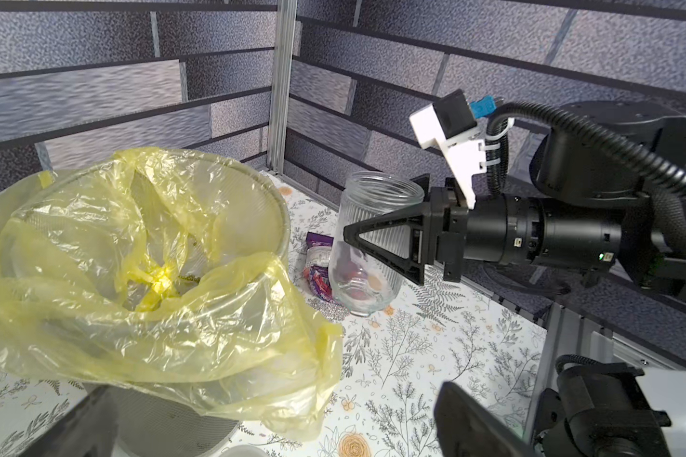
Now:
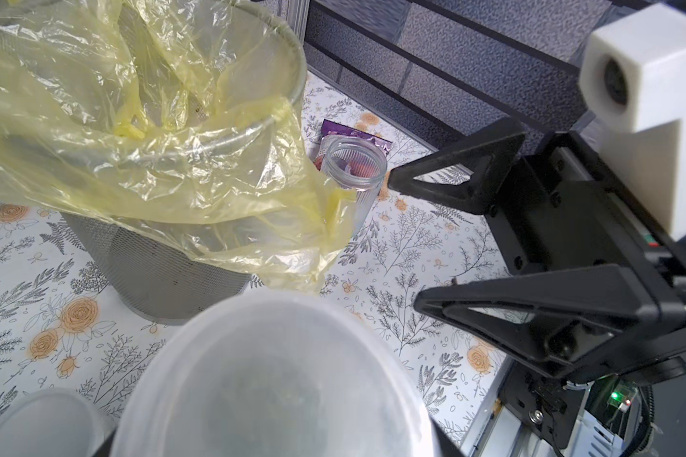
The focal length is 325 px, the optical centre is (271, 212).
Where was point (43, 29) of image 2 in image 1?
[69, 205]
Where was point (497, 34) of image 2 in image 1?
hidden
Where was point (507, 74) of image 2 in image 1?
hidden
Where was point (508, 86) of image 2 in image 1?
hidden
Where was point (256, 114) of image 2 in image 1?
[252, 273]
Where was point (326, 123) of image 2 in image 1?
[310, 234]
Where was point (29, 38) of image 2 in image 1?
[57, 214]
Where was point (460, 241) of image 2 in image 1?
[449, 342]
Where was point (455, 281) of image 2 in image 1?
[451, 388]
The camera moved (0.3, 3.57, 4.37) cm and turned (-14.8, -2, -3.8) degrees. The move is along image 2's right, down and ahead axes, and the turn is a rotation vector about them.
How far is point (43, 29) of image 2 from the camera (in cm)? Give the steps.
Match in image 1: (69, 205)
Lens distortion: small, but non-square pixels can throw off triangulation
Depth ≈ 25.1 cm
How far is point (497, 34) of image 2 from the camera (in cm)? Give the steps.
Match in image 1: hidden, so can't triangulate
Depth ≈ 55.5 cm
